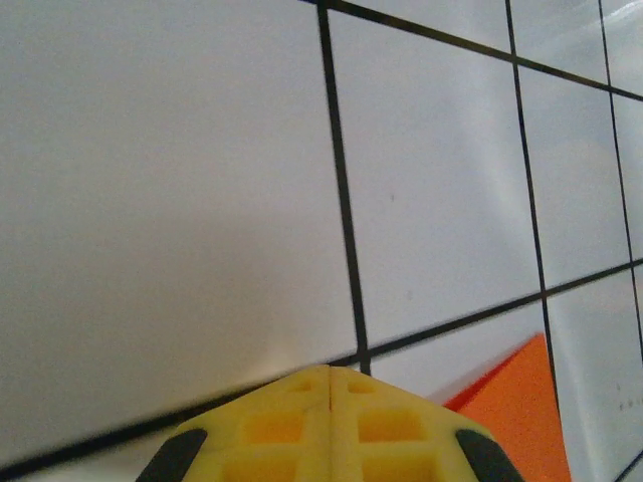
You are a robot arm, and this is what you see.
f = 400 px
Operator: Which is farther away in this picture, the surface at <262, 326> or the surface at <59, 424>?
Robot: The surface at <262, 326>.
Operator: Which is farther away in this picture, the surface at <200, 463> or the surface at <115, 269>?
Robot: The surface at <115, 269>.
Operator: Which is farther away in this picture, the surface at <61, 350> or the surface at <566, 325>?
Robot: The surface at <566, 325>.
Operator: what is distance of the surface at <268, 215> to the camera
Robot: 3.8 inches.
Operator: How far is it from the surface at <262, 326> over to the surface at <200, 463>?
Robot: 1.5 inches.
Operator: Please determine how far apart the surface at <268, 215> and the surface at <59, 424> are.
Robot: 2.3 inches.
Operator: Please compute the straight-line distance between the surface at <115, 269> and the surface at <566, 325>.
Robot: 7.1 inches.
